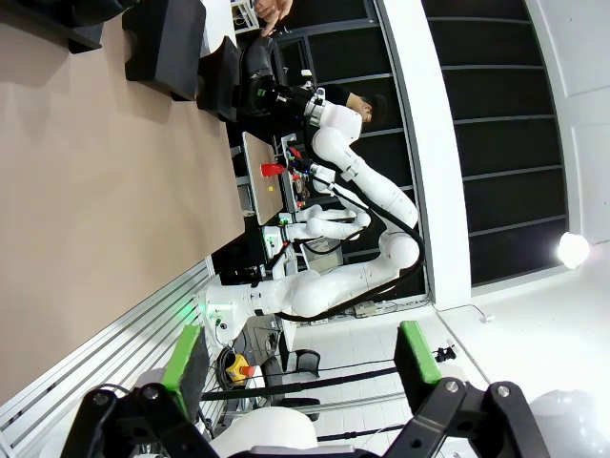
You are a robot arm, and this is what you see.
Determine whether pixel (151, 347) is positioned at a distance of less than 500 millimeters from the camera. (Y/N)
N
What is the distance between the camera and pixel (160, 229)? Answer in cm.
roughly 62.9 centimeters
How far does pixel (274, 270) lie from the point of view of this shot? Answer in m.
roughly 2.245 meters
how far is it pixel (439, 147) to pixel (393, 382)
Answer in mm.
roughly 2868 millimeters
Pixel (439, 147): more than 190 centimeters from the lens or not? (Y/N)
Y
